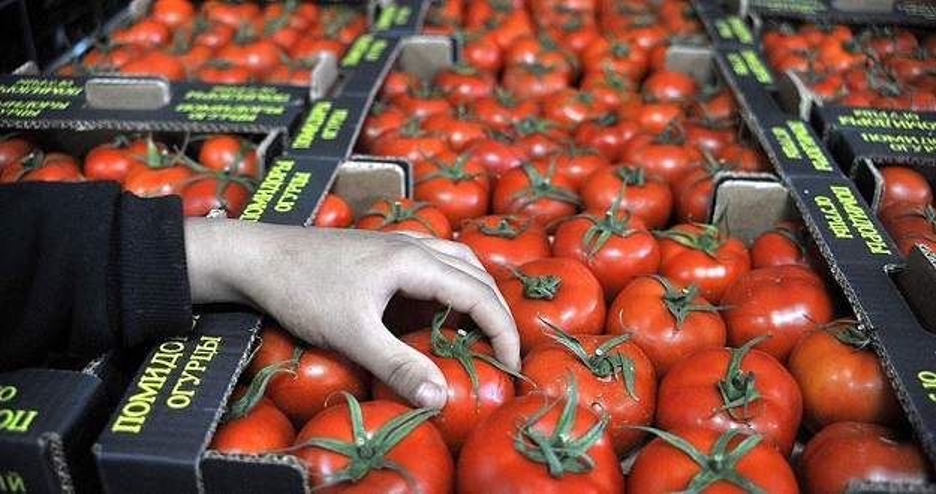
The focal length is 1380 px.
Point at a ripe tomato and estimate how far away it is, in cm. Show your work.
Pixel: (731, 394)
Edge pixels: (661, 383), (801, 406)
Span in pixels = sqrt((801 - 661)**2 + (406 - 383)**2) = 142 px
Actual span ~ 7.4 cm
Distance = focal length * actual span / span in pixels = 1380 * 7.4 / 142 = 71.9 cm
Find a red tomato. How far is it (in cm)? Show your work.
Pixel: (460, 379)
Edge pixels: (433, 322), (479, 421)
Span in pixels = sqrt((479 - 433)**2 + (421 - 322)**2) = 109 px
Actual span ~ 5.7 cm
Distance = focal length * actual span / span in pixels = 1380 * 5.7 / 109 = 72.2 cm
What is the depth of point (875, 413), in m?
0.730
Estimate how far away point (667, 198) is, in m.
0.981
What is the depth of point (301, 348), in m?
0.738
